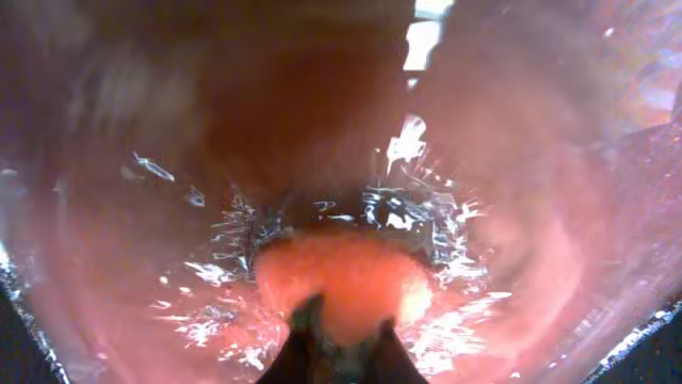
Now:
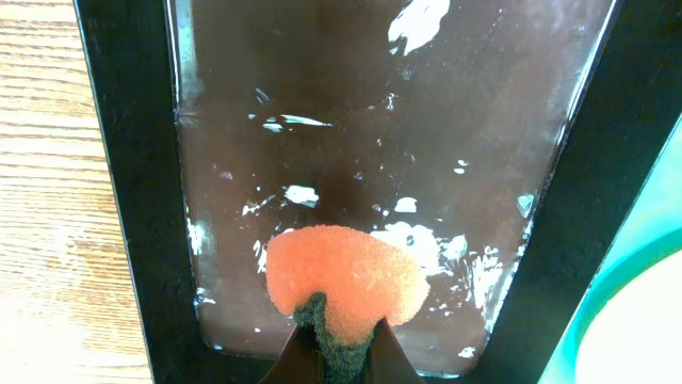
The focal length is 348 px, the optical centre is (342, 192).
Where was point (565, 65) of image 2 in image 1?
out of view
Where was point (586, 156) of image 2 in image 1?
out of view
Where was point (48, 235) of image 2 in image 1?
out of view
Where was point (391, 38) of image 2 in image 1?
out of view
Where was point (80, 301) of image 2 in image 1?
out of view
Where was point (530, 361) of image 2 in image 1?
out of view
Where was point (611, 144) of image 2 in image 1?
out of view
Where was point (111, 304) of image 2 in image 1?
out of view
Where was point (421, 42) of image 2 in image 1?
out of view
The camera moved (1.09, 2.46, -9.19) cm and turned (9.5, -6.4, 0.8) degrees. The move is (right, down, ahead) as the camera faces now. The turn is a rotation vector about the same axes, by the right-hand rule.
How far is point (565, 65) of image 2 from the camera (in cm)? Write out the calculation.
Same point in image 1: out of view, so can't triangulate
Depth: about 13.6 cm
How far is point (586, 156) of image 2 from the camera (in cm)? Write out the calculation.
Same point in image 1: out of view, so can't triangulate
Depth: about 13.7 cm
